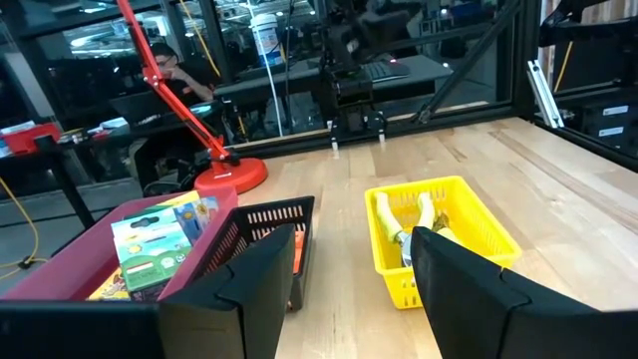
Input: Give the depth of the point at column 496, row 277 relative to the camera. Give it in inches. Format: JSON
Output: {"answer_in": 2.7}
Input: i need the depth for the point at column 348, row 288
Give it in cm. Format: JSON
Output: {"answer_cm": 33.7}
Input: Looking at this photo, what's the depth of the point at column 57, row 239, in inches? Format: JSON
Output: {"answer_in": 108.0}
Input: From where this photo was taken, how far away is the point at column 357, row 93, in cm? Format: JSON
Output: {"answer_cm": 70.8}
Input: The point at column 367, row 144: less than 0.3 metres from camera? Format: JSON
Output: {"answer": false}
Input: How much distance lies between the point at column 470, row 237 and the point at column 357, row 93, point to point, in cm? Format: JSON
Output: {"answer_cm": 45.4}
